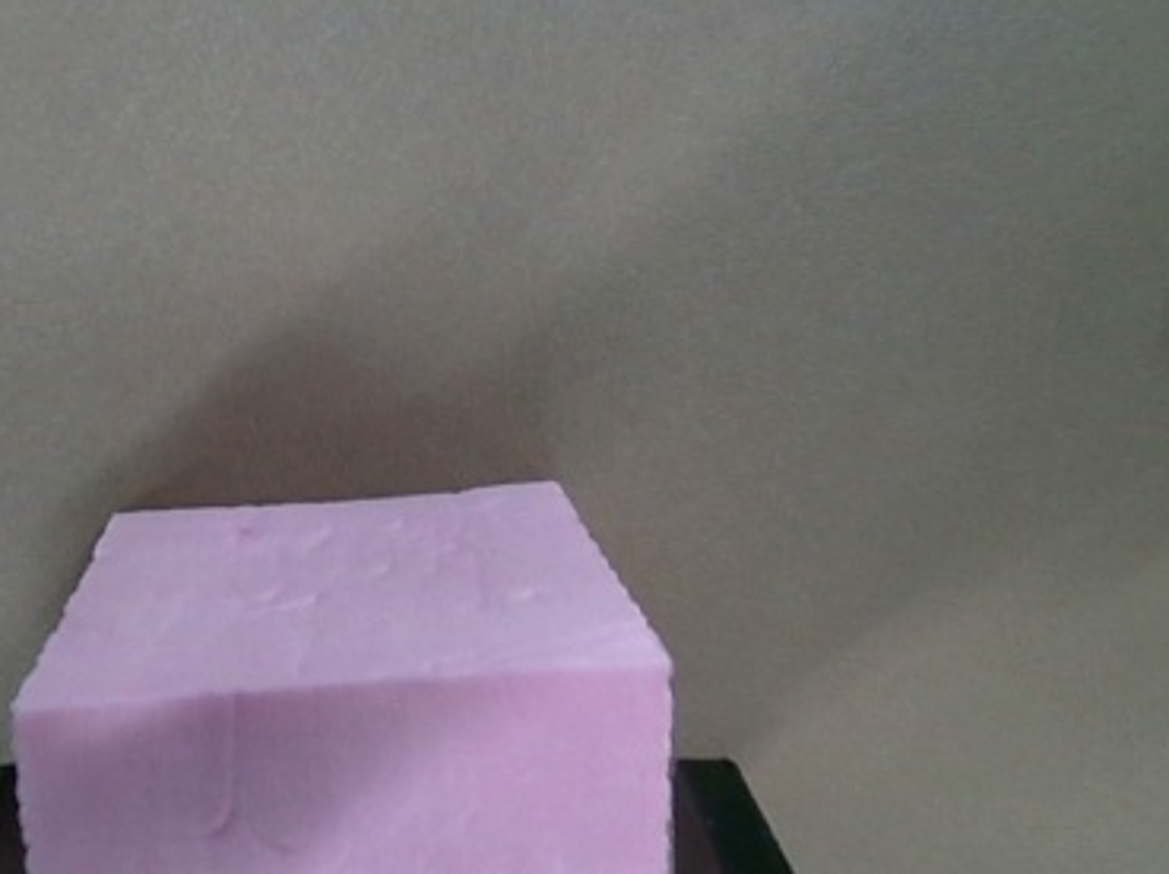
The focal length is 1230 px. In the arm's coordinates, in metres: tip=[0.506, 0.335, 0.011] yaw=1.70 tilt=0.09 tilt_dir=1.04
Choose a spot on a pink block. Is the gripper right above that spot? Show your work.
Pink block: at (346, 821)
Spot straight below the gripper: (351, 793)
Gap right in the picture ≈ 0.000 m
Gap up in the picture ≈ 0.023 m, after correcting for the viewing angle (in raw pixels, the point is below the landing spot)
Picture right, in the arm's axes = (cos(yaw), sin(yaw)) = (cos(1.70), sin(1.70)) = (-0.129, 0.992)
Picture up, in the arm's axes = (-sin(yaw), cos(yaw)) = (-0.992, -0.129)
Move = gap right * picture right + gap up * picture up = 0.000 * (-0.129, 0.992) + 0.023 * (-0.992, -0.129) = (-0.023, -0.003) m
Target = tip + move = (0.506, 0.335) + (-0.023, -0.003) = (0.483, 0.332) m
Distance to move = sqrt((-0.023)^2 + (-0.003)^2) = 0.023 m
Lined up (within 0.02 m)? 0.023 >= 0.02, so no
